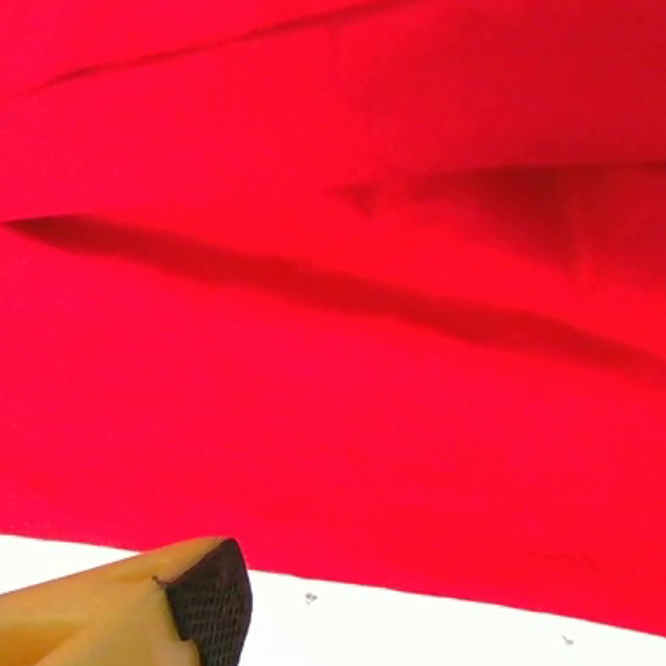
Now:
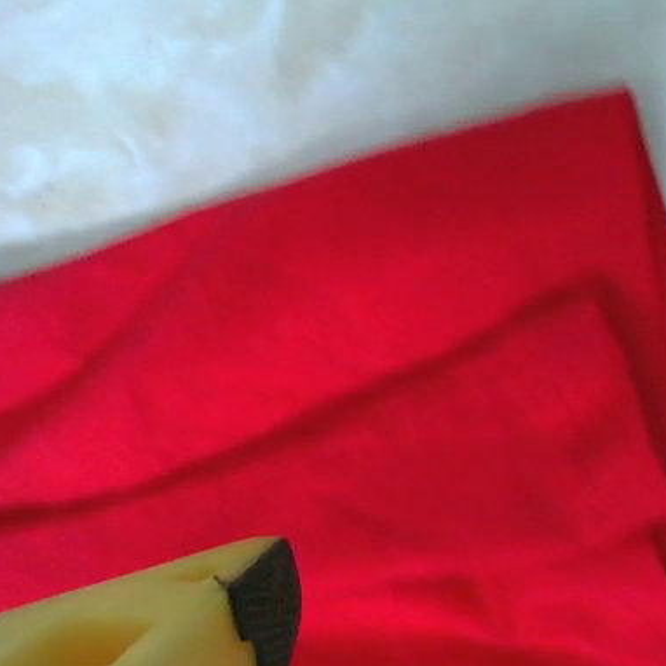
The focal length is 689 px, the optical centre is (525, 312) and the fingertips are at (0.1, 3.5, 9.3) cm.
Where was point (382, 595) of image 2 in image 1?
[467, 199]
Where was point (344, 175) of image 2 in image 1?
out of view
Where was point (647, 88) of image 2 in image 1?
out of view
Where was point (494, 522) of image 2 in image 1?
[640, 120]
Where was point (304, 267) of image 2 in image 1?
out of view
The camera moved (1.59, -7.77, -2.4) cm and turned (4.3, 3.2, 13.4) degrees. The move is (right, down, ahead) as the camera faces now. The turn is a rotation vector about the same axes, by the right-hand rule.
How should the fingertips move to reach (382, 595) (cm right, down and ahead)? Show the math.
Same point in image 1: (467, 199)
Lens distortion: small
Corrected for the turn = (467, 199) rotated by (-4.3, -3.2, -13.4) degrees = (410, 271)
Disparity in y = 271 − 595 = -324 px
Pixels from centre = 271 − 312 = -41 px
Depth = (focal length × move down − pixels from centre × move ahead) ÷ disparity = (689 × (-7.77) − (-41) × (-2.4)) ÷ (-324) = (-5353.53 − 98.4) ÷ (-324) = -5451.93 ÷ (-324) = 16.8 cm
Right of the camera = (x − centre x) × depth ÷ focal length = (382 − 525) × 16.8 ÷ 689 = -3.5 cm
Down from the camera = (y − centre y) × depth ÷ focal length = (595 − 312) × 16.8 ÷ 689 = 6.9 cm
From the fingertips = (right, down, depth) − fingertips = (-3.5, 6.9, 16.8) − (0.1, 3.5, 9.3) = (-3.6, 3.4, 7.5) cm
Between the fingers? no
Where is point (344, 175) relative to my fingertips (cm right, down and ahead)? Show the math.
Same point in image 1: out of view, so can't triangulate
Depth by eye ≈ 14.7 cm
Right of the camera = (x − centre x) × depth ÷ focal length = (344 − 525) × 14.7 ÷ 689 = -3.9 cm
Down from the camera = (y − centre y) × depth ÷ focal length = (175 − 312) × 14.7 ÷ 689 = -2.9 cm
From the fingertips = (right, down, depth) − fingertips = (-3.9, -2.9, 14.7) − (0.1, 3.5, 9.3) = (-4.0, -6.4, 5.4) cm
Between the fingers? no
